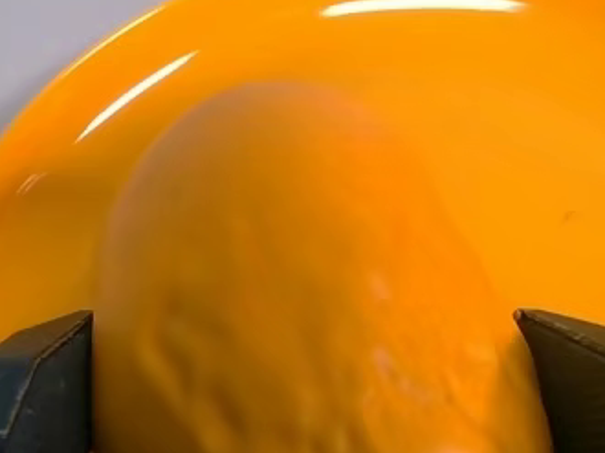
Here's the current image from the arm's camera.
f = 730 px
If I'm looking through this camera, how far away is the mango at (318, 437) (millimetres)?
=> 70 millimetres
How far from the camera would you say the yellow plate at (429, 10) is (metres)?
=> 0.18 metres
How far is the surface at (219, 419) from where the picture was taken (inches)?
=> 3 inches
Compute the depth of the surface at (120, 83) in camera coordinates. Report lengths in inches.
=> 6 inches
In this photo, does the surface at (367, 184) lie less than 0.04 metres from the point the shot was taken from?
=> nope
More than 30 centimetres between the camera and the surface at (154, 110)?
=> nope
